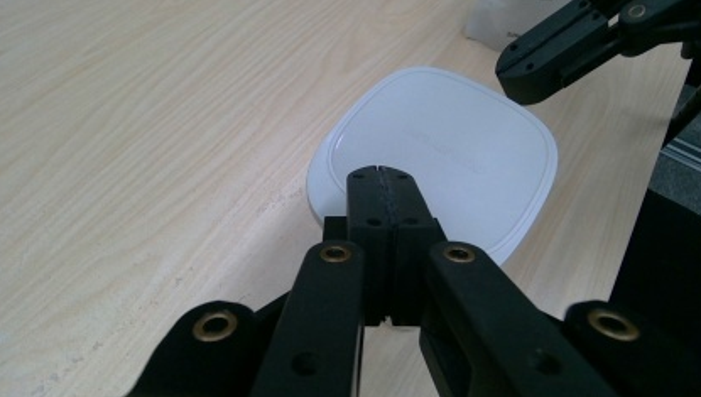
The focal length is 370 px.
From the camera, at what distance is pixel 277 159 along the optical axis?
0.867 feet

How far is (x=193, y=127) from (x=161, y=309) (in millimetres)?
135

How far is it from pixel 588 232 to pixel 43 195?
1.200 ft

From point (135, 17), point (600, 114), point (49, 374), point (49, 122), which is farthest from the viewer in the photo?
point (135, 17)

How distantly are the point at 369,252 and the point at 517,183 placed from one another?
0.07 m

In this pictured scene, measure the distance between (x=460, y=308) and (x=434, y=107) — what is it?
0.280 ft

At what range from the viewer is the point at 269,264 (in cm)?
22.6

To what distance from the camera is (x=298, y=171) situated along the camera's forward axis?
260 mm

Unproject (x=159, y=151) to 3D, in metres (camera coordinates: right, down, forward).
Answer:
(-0.137, -0.034, 0.264)

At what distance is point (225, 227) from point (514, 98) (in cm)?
18.2

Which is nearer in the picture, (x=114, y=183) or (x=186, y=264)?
(x=186, y=264)

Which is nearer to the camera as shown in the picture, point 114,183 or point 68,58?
point 114,183

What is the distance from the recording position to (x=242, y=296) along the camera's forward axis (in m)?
0.22

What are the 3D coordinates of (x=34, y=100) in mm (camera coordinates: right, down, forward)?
(-244, -76, 283)

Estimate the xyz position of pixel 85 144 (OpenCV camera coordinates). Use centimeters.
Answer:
(-19.2, -3.9, 26.5)

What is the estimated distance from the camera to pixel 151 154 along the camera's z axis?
0.26m

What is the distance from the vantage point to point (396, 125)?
123mm

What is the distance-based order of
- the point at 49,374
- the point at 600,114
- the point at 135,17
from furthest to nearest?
the point at 135,17, the point at 600,114, the point at 49,374

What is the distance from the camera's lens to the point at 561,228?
0.24 metres

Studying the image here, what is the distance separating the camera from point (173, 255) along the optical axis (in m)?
0.23

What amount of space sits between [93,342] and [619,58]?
18.14 inches

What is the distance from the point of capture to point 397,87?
134mm

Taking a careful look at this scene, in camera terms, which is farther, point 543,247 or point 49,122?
point 49,122
